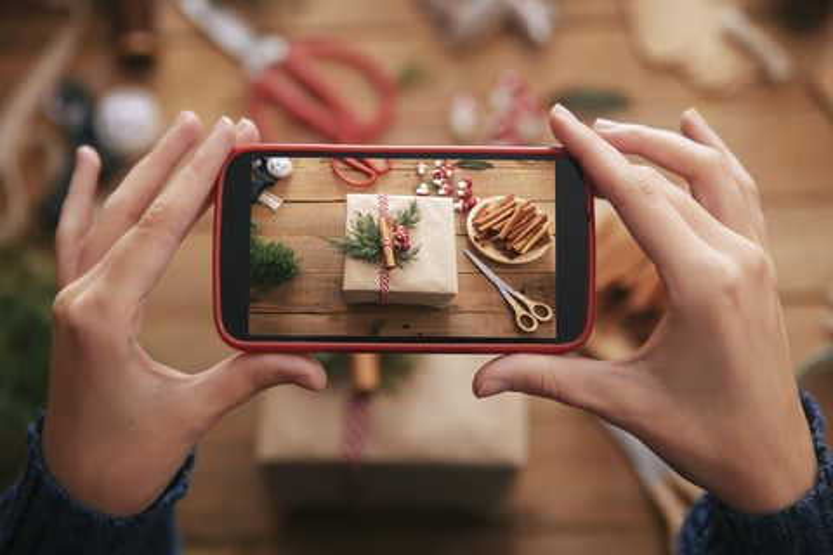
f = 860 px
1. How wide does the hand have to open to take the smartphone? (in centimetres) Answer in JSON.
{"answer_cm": 8.1}
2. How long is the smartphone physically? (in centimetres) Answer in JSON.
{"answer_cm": 15.2}
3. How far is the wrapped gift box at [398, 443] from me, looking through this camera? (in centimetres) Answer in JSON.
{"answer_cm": 47.6}
